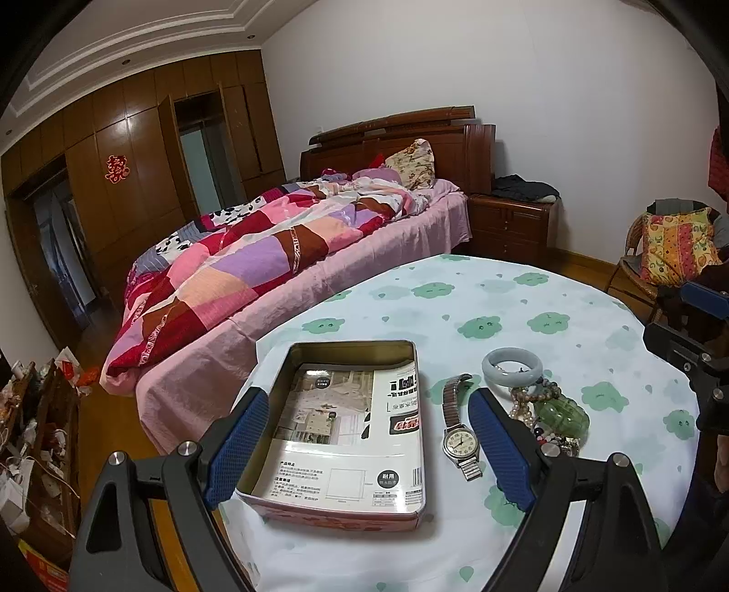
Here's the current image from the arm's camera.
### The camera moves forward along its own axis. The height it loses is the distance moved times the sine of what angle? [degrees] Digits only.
30

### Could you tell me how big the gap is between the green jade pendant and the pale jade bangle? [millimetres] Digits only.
31

